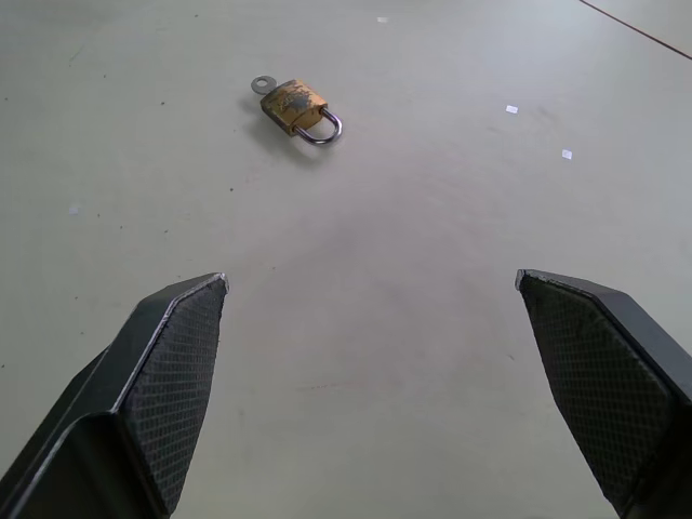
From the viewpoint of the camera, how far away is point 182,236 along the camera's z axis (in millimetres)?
169

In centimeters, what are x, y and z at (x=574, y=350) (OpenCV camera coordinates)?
(4.4, 1.7, 7.9)

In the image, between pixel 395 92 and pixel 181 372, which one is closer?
pixel 181 372

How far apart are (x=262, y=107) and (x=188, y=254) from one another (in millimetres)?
84

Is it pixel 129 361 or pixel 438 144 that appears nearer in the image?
pixel 129 361

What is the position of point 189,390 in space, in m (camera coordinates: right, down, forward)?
(-0.027, 0.023, 0.075)

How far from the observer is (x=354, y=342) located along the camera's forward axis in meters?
0.14

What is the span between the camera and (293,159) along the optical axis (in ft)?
0.63

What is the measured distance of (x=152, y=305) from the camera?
0.243 ft

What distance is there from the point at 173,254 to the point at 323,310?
6.4 centimetres

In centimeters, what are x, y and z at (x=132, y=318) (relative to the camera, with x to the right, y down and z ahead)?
(-3.5, 1.0, 7.1)

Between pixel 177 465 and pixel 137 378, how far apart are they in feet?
0.06

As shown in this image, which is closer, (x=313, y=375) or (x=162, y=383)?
(x=162, y=383)

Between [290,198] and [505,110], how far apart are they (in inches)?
4.46

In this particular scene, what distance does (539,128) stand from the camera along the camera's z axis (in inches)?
7.83

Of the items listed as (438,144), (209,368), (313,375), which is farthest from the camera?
(438,144)

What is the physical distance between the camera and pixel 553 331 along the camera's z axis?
0.286 ft

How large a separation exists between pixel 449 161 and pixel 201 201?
109 mm

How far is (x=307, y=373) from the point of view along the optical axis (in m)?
0.13

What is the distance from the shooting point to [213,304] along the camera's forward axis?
9.3 cm

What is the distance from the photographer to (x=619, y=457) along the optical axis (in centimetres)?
6.6

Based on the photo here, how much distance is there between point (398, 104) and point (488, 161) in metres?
0.05

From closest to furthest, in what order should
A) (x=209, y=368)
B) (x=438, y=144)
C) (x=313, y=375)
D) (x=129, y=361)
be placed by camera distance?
1. (x=129, y=361)
2. (x=209, y=368)
3. (x=313, y=375)
4. (x=438, y=144)
